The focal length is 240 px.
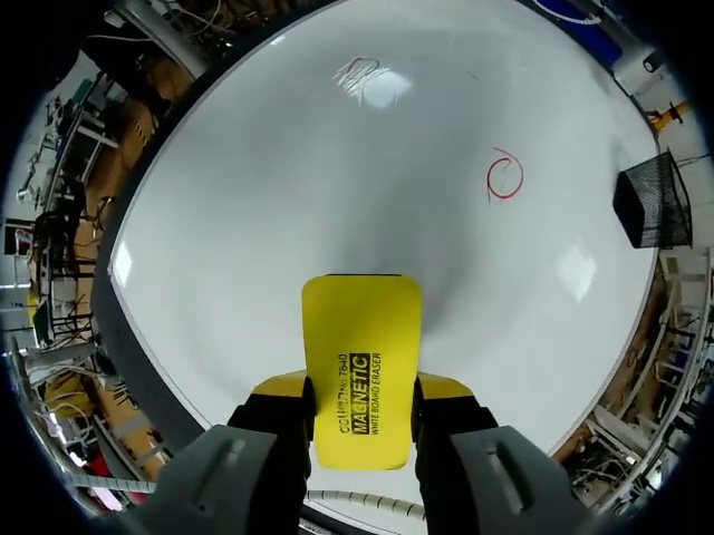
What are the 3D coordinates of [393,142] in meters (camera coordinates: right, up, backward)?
(0.022, 0.096, -0.153)

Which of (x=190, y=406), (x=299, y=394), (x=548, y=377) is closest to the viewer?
(x=299, y=394)

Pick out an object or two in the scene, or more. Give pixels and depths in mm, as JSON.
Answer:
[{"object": "eraser", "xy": [363, 361], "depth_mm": 84}]

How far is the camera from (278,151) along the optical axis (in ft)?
0.53

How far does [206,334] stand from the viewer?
16.7 centimetres

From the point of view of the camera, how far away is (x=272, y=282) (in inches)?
6.34

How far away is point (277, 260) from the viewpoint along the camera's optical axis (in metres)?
0.16

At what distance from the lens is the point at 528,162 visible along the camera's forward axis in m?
0.14

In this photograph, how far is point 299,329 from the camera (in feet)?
0.52

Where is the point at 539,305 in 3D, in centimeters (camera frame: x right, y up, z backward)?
(13.7, -2.6, -14.4)

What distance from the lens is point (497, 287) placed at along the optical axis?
0.15 meters

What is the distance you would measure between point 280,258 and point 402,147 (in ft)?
0.39

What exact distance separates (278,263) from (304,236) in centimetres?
2.7

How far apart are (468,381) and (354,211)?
0.489 ft

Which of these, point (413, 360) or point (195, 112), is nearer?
point (413, 360)

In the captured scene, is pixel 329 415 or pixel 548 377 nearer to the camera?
pixel 329 415

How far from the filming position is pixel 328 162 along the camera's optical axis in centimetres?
15.7

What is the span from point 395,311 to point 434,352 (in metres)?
0.09
